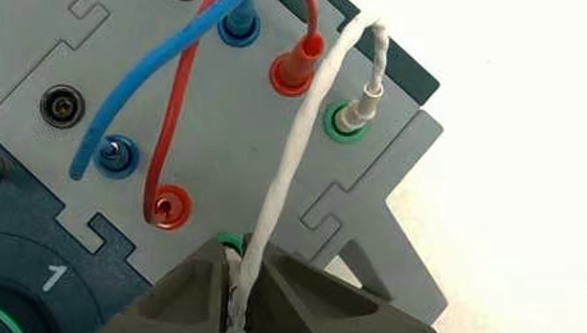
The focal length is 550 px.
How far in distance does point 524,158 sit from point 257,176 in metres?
0.17

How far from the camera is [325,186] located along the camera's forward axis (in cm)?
17.5

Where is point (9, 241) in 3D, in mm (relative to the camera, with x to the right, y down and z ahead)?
(-87, 23, 155)

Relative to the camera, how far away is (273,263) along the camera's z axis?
0.12 m

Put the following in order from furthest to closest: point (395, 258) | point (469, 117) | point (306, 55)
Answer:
point (469, 117)
point (395, 258)
point (306, 55)

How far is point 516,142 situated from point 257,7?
0.17 m

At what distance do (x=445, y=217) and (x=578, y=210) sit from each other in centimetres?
6.7

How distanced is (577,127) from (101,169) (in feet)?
0.78

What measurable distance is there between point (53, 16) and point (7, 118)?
0.117 feet

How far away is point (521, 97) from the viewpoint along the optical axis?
289 mm

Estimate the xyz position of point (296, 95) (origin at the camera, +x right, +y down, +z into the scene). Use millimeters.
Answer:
(0, -22, 174)

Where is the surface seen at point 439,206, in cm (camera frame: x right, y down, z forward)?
(6.8, 1.9, 27.7)

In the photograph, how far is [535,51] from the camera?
0.29 meters

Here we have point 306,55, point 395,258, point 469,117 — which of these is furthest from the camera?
point 469,117

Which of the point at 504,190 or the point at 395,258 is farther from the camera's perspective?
the point at 504,190

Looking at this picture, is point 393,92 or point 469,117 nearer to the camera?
point 393,92

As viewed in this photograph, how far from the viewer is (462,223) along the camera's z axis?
10.97 inches

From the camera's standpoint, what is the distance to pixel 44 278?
0.16 metres

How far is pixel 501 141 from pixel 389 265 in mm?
136

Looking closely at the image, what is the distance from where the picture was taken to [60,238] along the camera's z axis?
15.8 centimetres

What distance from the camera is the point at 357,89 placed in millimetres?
179

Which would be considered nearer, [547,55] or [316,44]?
[316,44]

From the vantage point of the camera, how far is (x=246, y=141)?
0.17 meters
